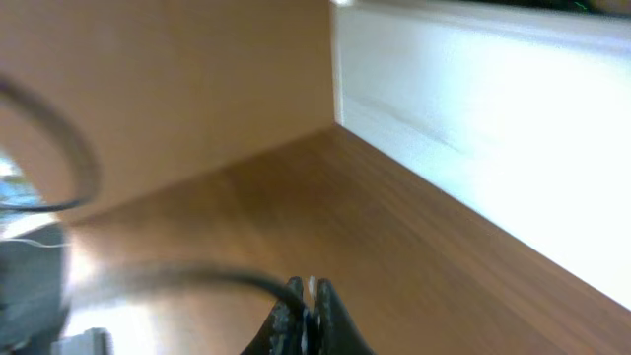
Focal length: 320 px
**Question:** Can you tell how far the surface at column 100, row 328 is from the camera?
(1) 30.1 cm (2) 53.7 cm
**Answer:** 2

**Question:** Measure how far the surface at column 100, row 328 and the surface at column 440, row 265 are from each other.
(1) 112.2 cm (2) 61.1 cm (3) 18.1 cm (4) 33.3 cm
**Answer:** 2

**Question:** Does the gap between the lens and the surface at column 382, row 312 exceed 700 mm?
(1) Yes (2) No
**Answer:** 2

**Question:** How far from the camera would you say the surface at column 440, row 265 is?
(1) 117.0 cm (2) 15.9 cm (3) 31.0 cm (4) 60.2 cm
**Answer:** 4

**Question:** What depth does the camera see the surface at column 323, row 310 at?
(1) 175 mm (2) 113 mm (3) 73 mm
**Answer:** 3

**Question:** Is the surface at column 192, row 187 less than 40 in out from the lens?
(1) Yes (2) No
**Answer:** 1

